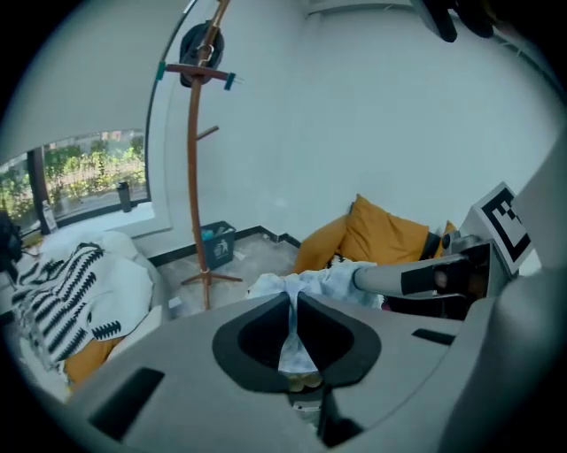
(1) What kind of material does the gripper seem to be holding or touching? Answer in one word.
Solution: Fabric
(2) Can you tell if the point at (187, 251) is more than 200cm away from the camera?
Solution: No.
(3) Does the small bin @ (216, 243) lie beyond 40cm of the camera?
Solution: Yes.
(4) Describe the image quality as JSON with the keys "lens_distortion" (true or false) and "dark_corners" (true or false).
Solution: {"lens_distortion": true, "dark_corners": true}
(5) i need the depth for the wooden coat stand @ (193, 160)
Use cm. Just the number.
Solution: 36.9
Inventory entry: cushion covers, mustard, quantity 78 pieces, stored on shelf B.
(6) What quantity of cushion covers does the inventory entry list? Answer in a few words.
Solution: 78 pieces
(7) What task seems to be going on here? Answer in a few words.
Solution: Picking up or moving cloth
